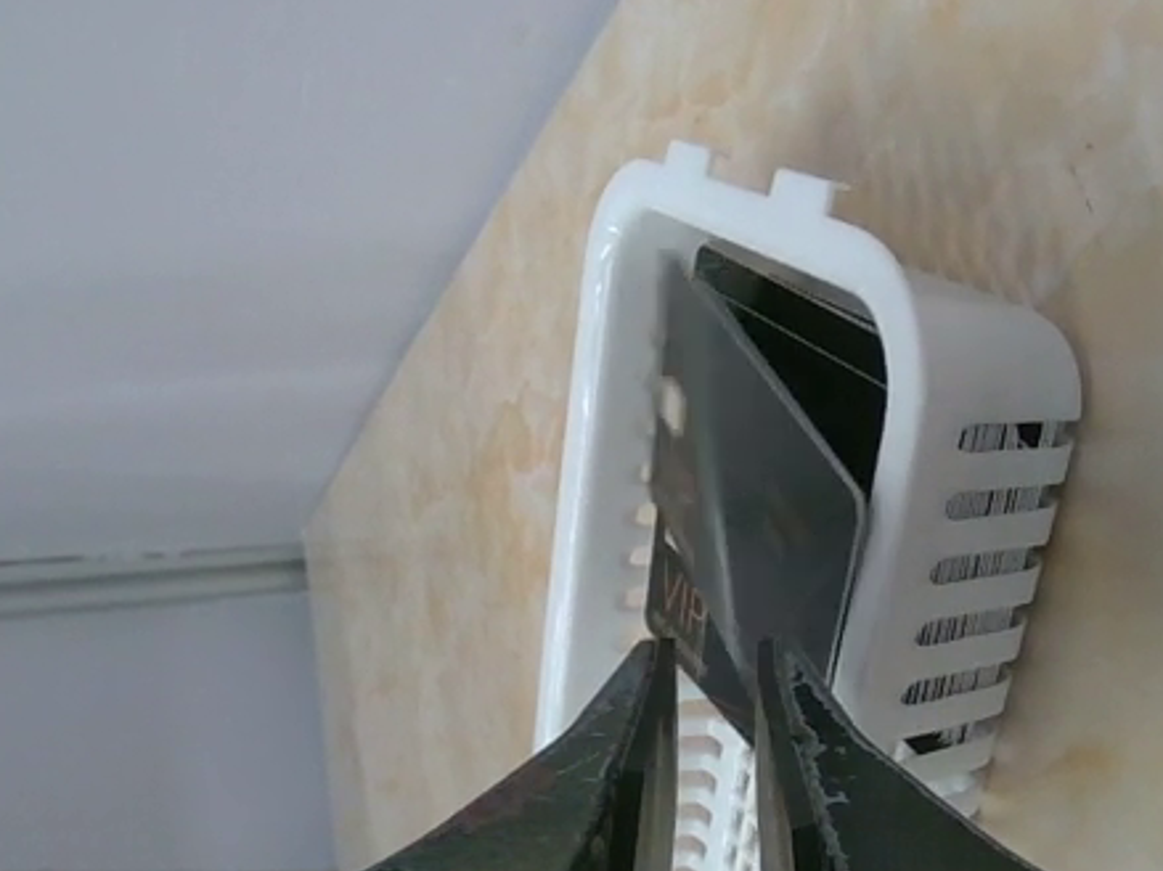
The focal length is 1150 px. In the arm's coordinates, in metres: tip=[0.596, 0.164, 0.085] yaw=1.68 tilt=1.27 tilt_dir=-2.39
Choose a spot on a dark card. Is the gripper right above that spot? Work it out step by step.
Dark card: at (758, 480)
Going straight down, the gripper lands at: (940, 643)
Offset right in the picture ≈ -0.033 m
Offset up in the picture ≈ 0.024 m
Picture right, in the arm's axes = (cos(yaw), sin(yaw)) = (cos(1.68), sin(1.68)) = (-0.109, 0.994)
Picture up, in the arm's axes = (-sin(yaw), cos(yaw)) = (-0.994, -0.109)
Move = offset right × picture right + offset up × picture up = -0.033 × (-0.109, 0.994) + 0.024 × (-0.994, -0.109) = (-0.020, -0.035) m
Goal = tip + move = (0.596, 0.164) + (-0.020, -0.035) = (0.576, 0.129) m
Distance to move = √((-0.020)² + (-0.035)²) = 0.040 m
Lined up (within 0.02 m)? 0.040 ≥ 0.02, so no
